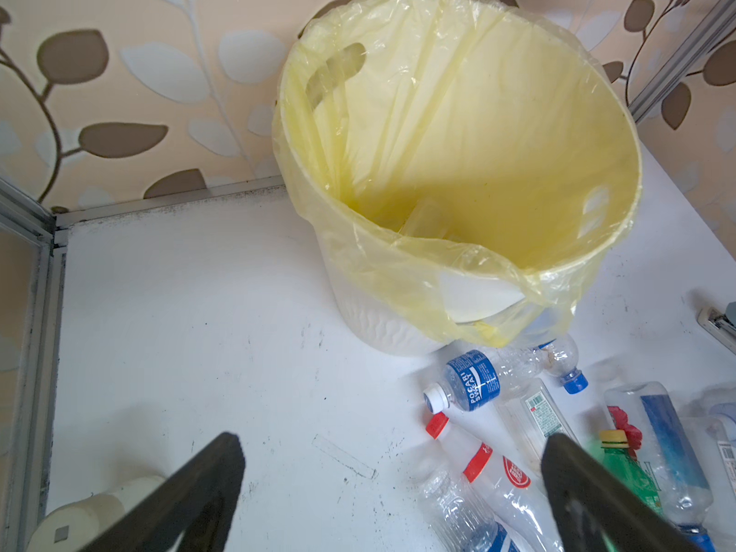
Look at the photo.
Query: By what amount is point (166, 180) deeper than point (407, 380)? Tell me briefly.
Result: Around 3.9 inches deeper.
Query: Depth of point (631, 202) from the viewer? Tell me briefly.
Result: I'd estimate 7.3 inches.
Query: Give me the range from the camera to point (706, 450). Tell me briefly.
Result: Depth: 14.1 inches.
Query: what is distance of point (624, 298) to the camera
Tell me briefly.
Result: 18.9 inches or so.
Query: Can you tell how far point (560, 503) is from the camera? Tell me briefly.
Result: Its depth is about 3.2 inches.
